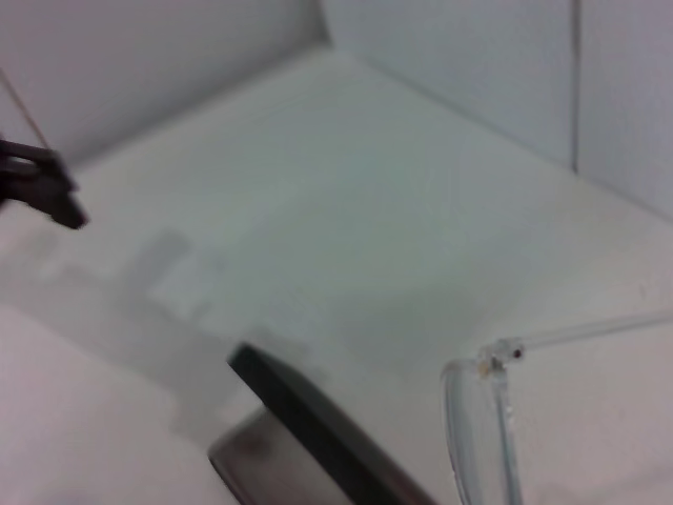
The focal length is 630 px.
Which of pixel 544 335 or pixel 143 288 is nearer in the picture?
pixel 544 335

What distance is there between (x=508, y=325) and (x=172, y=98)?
55.1cm

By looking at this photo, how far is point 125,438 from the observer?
0.463 metres

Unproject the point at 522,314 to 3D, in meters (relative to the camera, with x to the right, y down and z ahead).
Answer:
(0.129, 0.043, 0.463)

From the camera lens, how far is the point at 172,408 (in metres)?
0.474

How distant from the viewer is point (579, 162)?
551mm

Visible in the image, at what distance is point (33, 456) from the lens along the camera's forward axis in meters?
0.470

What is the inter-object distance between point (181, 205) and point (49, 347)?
0.200 meters

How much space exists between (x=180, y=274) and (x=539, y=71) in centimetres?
36.7

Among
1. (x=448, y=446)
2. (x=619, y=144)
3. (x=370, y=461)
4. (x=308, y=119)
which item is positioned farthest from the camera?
(x=308, y=119)

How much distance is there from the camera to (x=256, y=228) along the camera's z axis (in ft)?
2.046

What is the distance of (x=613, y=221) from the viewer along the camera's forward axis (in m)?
0.516

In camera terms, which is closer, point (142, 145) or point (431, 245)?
point (431, 245)

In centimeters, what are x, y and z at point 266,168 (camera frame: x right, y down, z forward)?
(-8.5, -9.4, 70.0)

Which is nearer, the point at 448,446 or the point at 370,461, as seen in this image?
the point at 370,461

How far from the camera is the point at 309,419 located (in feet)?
1.143

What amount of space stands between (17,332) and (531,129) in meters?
0.503

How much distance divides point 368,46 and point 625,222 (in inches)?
15.67

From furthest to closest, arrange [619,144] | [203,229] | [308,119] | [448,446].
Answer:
[308,119] > [203,229] > [619,144] > [448,446]

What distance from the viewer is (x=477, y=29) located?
23.29 inches

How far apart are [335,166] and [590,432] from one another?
384 mm

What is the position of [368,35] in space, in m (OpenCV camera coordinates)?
(0.030, -0.262, 0.765)

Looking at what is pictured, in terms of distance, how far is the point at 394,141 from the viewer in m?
0.685
